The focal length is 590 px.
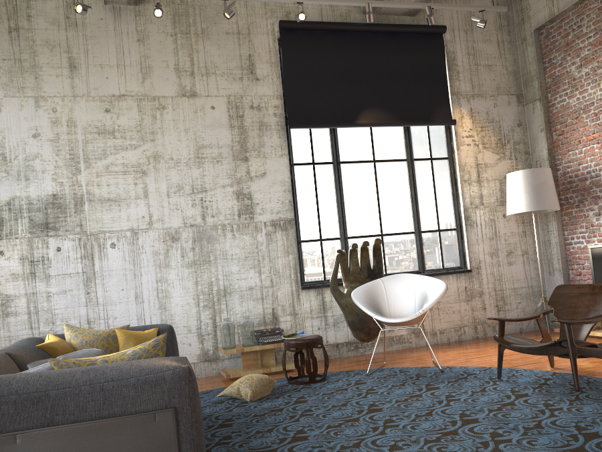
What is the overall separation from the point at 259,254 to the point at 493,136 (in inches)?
155

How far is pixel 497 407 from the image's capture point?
4370mm

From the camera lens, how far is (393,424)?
13.7 feet

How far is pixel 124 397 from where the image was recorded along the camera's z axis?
228 cm

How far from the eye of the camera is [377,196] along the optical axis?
27.0ft

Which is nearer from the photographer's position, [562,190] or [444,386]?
[444,386]

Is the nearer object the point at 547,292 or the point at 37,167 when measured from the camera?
the point at 37,167

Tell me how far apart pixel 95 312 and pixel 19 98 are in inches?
104

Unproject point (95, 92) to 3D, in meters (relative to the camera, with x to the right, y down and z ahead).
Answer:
(-2.49, -1.62, 7.27)

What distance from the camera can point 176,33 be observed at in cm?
762

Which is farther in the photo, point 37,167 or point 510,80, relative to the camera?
point 510,80

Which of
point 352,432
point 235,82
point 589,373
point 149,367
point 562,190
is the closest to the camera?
point 149,367

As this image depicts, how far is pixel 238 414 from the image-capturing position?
16.5 feet

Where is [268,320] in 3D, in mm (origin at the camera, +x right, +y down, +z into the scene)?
(-413, 1203, 7542)

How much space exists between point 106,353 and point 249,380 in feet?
5.16

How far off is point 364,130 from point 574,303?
3.89 metres

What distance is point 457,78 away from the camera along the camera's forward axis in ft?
28.4

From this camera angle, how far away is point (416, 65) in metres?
8.46

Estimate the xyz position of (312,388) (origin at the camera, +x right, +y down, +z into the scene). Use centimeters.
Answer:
(11, 160, 581)

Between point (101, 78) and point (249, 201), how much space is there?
2.32 meters

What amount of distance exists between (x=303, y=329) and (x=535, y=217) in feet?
12.9

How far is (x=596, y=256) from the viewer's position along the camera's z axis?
24.2 ft

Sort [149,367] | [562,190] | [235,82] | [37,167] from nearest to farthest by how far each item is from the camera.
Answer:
1. [149,367]
2. [37,167]
3. [235,82]
4. [562,190]
